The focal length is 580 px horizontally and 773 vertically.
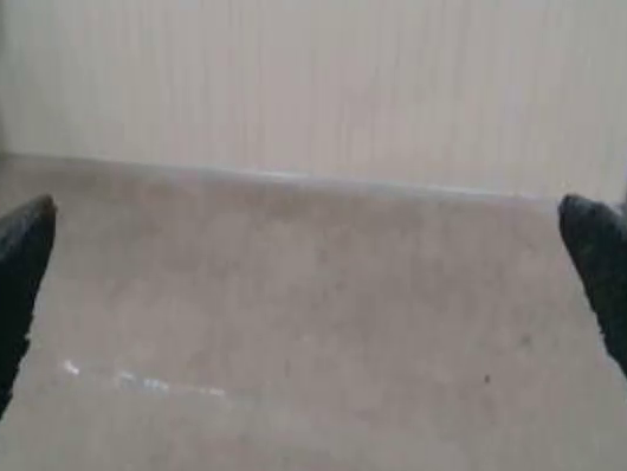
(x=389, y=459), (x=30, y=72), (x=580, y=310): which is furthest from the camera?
(x=30, y=72)

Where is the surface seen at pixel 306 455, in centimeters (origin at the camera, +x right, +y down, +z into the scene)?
(-0.9, 17.6, 62.6)

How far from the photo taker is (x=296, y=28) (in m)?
0.94

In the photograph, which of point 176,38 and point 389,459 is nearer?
point 389,459

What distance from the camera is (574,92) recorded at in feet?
3.10

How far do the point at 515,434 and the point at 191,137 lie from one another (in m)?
0.67

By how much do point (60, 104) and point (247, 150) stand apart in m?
0.37

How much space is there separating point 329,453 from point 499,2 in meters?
0.58

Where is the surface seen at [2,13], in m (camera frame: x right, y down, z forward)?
(-0.566, -0.303, 0.988)

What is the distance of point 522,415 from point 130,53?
0.76 metres

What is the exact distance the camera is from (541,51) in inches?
36.27

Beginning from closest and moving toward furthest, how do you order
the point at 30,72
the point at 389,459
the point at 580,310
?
1. the point at 389,459
2. the point at 580,310
3. the point at 30,72

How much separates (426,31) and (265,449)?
1.836 ft

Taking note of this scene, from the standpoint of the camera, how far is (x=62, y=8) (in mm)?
974

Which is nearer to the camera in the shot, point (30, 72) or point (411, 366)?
point (411, 366)

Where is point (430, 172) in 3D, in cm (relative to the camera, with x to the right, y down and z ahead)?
(20.1, -8.4, 103.7)

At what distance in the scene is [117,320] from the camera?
0.77m

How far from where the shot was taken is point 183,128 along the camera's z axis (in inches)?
41.40

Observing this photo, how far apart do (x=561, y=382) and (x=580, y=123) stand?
0.38 m

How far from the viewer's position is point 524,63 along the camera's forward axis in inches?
36.67

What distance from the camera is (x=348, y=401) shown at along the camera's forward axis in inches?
26.91

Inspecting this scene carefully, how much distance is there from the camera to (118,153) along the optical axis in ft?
3.58

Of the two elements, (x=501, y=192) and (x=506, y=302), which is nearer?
(x=506, y=302)
